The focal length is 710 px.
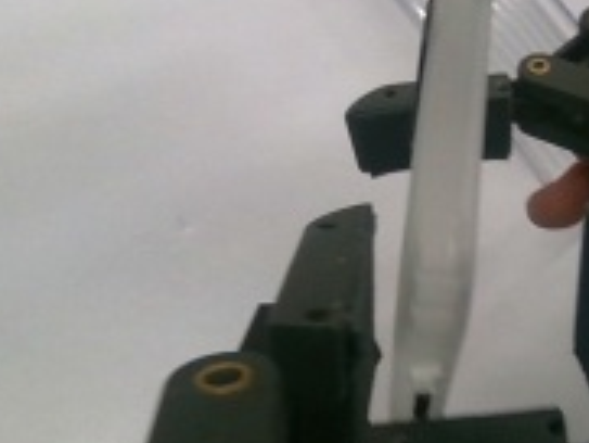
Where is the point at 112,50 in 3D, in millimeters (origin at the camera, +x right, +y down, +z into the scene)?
(-70, -67, 296)

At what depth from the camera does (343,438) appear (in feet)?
0.26

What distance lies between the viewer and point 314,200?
300mm

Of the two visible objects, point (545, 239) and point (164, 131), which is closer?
point (164, 131)

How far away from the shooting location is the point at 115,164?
0.28 meters

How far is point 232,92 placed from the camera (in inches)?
12.08

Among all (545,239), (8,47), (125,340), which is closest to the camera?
(125,340)

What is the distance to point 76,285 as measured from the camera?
25.5 cm

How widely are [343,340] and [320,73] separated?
0.26 metres

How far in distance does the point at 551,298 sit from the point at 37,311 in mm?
219

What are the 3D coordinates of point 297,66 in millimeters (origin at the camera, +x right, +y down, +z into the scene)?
(3, -69, 324)

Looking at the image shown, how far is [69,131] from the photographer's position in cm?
27.6

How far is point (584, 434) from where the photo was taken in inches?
11.72

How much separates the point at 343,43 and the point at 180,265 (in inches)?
5.43

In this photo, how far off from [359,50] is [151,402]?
0.19 meters

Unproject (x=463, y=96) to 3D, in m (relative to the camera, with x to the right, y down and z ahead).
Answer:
(0.031, -0.023, 0.126)

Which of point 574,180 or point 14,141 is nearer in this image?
point 574,180

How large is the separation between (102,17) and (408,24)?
14.6 centimetres

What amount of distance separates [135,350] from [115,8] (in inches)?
5.56

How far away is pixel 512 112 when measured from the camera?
0.17m

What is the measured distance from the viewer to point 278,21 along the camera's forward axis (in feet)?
1.08

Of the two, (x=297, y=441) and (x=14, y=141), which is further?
(x=14, y=141)

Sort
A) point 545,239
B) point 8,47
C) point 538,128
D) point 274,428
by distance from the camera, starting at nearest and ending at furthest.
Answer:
point 274,428
point 538,128
point 8,47
point 545,239
